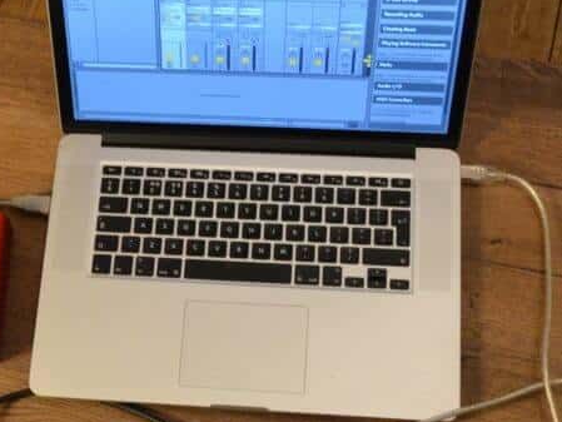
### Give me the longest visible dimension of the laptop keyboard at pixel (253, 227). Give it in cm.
26 centimeters.

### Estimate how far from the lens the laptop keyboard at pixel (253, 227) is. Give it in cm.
137 centimeters.

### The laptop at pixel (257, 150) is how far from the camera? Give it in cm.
139 centimeters.

